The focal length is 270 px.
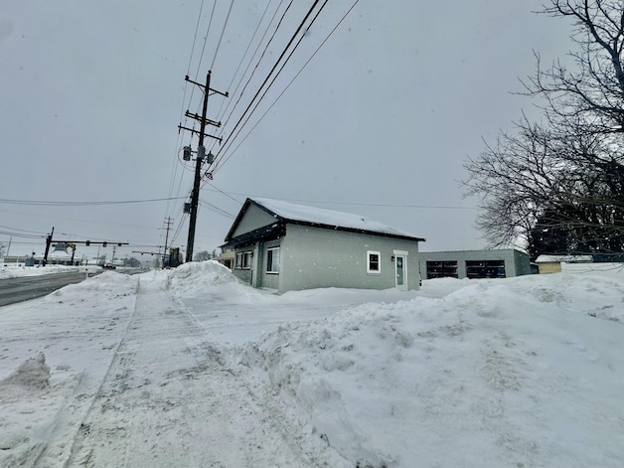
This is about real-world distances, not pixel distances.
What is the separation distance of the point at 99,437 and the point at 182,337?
3557mm

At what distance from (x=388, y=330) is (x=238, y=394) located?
2040 mm

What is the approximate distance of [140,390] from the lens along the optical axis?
3.39 metres

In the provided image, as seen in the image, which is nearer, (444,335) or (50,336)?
(444,335)

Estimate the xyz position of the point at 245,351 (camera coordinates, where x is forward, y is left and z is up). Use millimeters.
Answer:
(4513, 1099, -1941)

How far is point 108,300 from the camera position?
1063 cm

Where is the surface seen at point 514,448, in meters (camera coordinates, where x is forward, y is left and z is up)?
(1.94, -1.43, -1.52)

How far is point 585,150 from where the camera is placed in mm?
4817

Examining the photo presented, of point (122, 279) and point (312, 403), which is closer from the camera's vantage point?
point (312, 403)

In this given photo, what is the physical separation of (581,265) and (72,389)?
90.6 feet

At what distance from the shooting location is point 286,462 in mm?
2205

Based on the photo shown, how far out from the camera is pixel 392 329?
11.9 ft

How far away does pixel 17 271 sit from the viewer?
92.4 feet

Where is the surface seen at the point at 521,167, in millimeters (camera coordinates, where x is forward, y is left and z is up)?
(5509, -4184, 1330)

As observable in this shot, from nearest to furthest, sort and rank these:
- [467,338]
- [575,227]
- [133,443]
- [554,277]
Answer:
[133,443] → [467,338] → [575,227] → [554,277]

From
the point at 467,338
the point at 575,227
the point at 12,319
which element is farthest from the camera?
the point at 12,319

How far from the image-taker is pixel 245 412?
2.93 m

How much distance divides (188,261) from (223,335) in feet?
41.5

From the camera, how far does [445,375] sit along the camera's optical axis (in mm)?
2742

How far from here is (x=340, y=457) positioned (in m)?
2.23

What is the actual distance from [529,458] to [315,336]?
255cm

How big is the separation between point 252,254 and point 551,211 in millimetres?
15007
